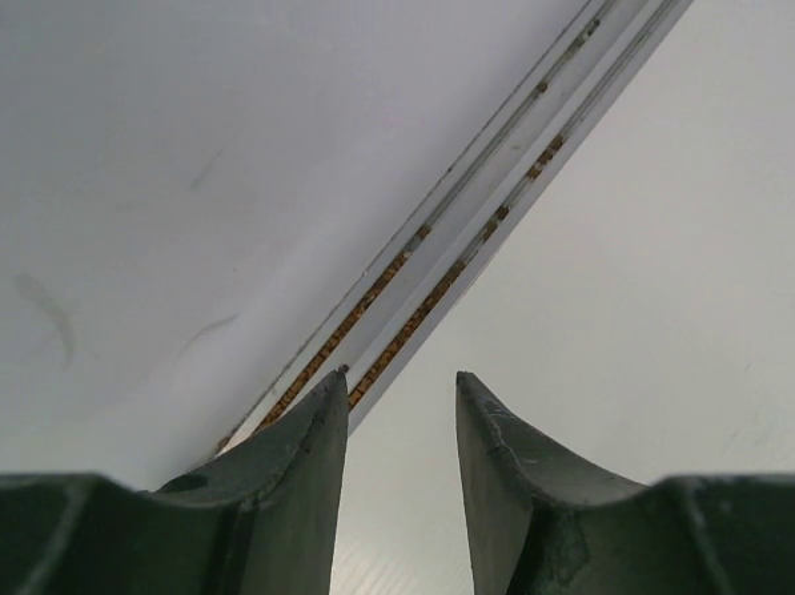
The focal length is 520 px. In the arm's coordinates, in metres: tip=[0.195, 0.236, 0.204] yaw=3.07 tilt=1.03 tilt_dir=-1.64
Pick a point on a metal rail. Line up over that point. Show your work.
Metal rail: at (497, 214)
Spot straight below the gripper: (406, 395)
Gap right in the image ≈ 0.067 m
Gap up in the image ≈ 0.131 m
Image right, in the arm's axes = (cos(yaw), sin(yaw)) = (cos(3.07), sin(3.07)) = (-0.997, 0.072)
Image up, in the arm's axes = (-sin(yaw), cos(yaw)) = (-0.072, -0.997)
Move = gap right × image right + gap up × image up = 0.067 × (-0.997, 0.072) + 0.131 × (-0.072, -0.997) = (-0.076, -0.126) m
Goal = tip + move = (0.195, 0.236) + (-0.076, -0.126) = (0.119, 0.110) m
Length of the move = √((-0.076)² + (-0.126)²) = 0.147 m
Lined up before the move (within 0.02 m)? 0.147 ≥ 0.02, so no
